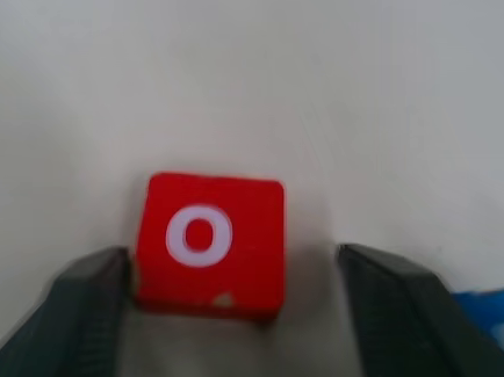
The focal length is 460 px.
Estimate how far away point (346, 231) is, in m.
0.110
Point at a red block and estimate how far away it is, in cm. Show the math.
Position in the image: (211, 237)
Opposite edges: (138, 241), (284, 252)
Apparent size = √((284 − 138)² + (252 − 241)²) = 146 px
Physical size ≈ 3.1 cm
Distance from the camera = focal length × physical size / apparent size = 460 × 3.1 / 146 = 9.8 cm
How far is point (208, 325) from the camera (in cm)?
10.0
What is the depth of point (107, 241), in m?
0.108
